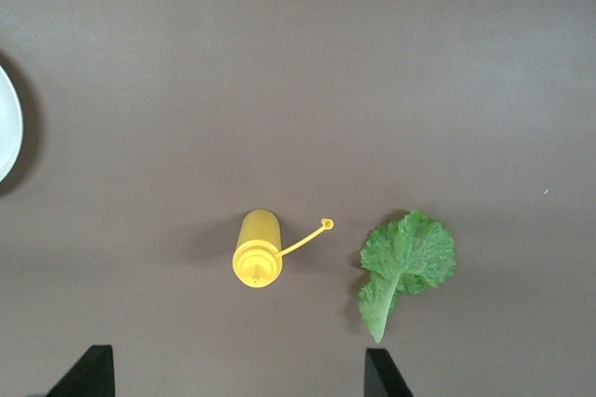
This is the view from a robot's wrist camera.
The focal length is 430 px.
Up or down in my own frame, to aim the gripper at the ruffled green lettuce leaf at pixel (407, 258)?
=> down
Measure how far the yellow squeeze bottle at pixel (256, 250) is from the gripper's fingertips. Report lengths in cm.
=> 23.8 cm
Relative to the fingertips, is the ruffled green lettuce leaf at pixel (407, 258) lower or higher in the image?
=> higher
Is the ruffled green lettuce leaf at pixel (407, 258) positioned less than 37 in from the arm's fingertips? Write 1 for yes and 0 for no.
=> 1
